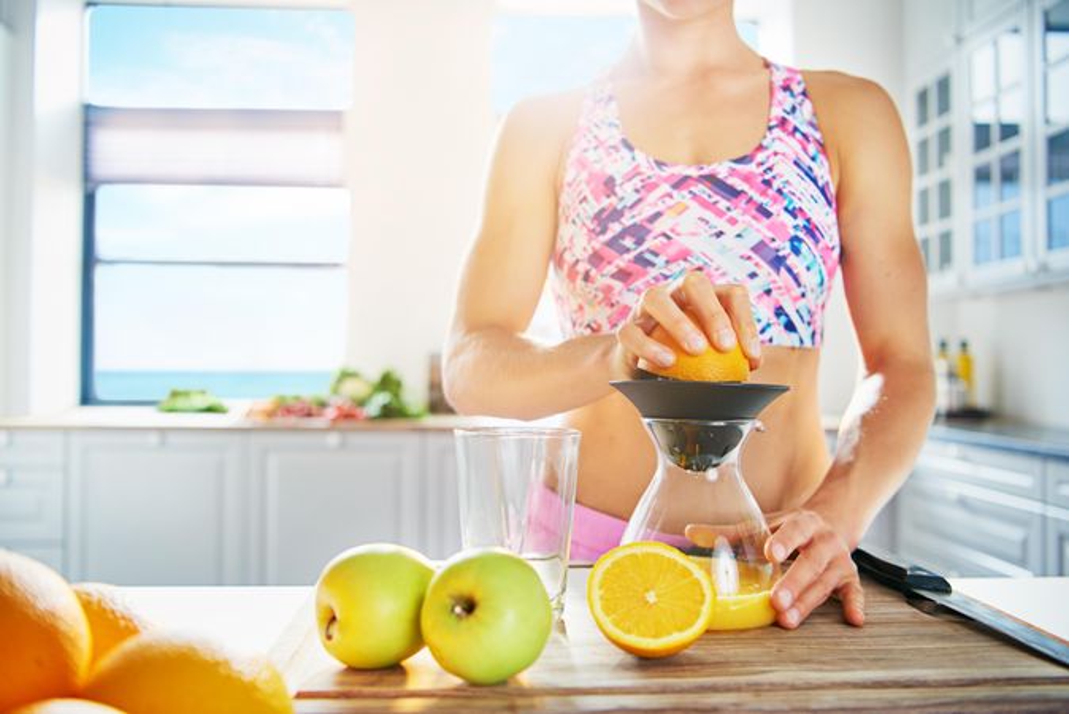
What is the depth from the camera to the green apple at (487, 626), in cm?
56.8
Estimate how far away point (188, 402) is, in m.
3.67
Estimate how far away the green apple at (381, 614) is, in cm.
60.4
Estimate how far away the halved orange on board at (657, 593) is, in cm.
64.8
